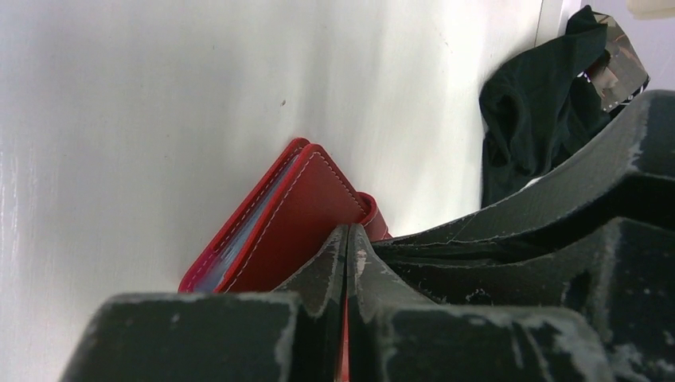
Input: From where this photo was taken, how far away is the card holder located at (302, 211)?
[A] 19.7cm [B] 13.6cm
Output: B
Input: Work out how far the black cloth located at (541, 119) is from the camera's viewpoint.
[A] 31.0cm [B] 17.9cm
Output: A
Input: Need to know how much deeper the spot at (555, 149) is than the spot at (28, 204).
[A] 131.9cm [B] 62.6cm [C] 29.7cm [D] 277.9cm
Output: C
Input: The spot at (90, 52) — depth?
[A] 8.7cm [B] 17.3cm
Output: A
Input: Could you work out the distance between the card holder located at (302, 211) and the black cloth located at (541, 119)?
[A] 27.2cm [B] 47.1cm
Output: A
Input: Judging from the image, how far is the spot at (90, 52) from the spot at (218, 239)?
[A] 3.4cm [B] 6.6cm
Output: B
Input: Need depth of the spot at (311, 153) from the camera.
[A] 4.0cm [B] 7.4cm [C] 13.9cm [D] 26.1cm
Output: C
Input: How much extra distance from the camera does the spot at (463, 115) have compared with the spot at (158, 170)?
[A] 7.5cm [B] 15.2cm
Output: B
